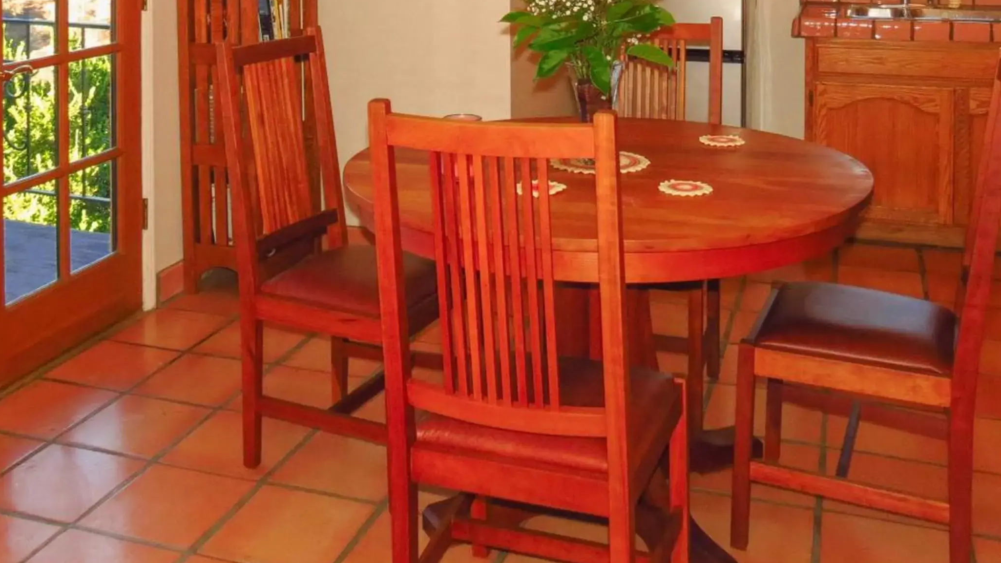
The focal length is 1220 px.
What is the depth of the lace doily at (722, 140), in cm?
298.6
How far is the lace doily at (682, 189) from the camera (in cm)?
246.5
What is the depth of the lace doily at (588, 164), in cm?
271.1
